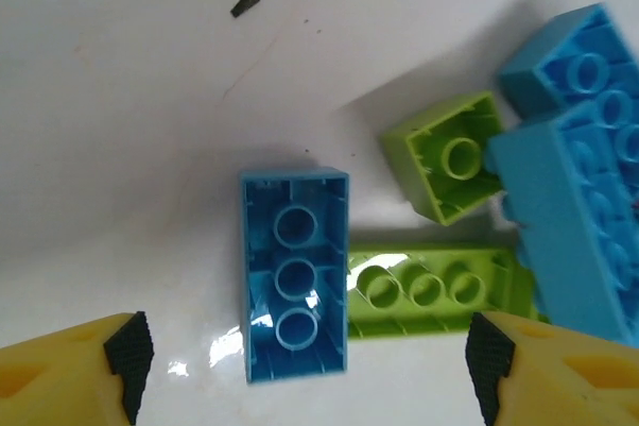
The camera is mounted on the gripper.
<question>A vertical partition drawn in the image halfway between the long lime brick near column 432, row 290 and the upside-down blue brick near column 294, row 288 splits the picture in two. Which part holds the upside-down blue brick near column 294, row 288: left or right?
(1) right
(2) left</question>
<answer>(2)</answer>
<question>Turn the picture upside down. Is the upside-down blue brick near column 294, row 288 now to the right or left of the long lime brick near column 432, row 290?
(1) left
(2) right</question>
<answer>(2)</answer>
